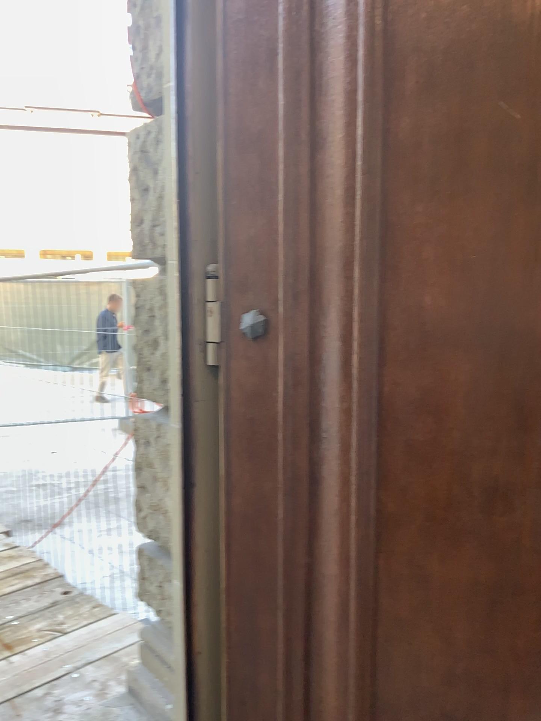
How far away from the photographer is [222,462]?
4.45 feet

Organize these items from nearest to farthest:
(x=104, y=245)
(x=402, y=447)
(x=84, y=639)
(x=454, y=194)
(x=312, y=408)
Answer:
(x=454, y=194) < (x=402, y=447) < (x=312, y=408) < (x=84, y=639) < (x=104, y=245)

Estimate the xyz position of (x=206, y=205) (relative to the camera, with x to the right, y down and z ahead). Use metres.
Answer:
(-0.14, -0.33, 1.35)

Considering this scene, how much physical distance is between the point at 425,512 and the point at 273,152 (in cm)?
79

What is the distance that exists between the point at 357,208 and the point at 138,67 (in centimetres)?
126

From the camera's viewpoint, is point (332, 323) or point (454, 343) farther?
point (332, 323)

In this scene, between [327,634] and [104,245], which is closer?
[327,634]

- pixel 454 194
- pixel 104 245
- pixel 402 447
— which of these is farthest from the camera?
pixel 104 245

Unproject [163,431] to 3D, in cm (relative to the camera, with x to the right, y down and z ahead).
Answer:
(-36, 27, 205)

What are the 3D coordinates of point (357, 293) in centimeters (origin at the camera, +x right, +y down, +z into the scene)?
(17, -12, 118)

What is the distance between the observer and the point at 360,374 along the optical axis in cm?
120

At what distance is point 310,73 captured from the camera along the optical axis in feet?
3.97

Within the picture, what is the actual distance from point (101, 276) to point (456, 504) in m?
2.17

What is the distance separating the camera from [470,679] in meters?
1.19

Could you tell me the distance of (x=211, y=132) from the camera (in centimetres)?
132

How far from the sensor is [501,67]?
107 centimetres

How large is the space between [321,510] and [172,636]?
83cm

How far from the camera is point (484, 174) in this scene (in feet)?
3.60

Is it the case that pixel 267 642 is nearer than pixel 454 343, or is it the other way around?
pixel 454 343

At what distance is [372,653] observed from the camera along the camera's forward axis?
4.16 feet

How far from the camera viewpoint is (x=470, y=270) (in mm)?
1122

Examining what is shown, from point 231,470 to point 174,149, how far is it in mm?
740

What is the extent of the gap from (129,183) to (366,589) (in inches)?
59.4
